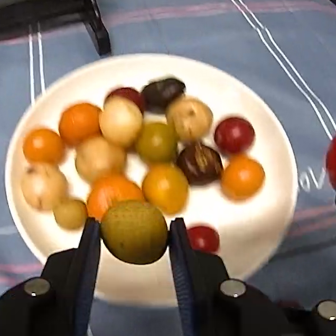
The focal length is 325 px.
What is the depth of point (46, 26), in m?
0.444
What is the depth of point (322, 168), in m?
0.294
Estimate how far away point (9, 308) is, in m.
0.068
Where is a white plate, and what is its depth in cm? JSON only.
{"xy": [271, 199], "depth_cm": 26.1}
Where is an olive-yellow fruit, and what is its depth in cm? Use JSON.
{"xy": [134, 239], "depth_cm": 11.3}
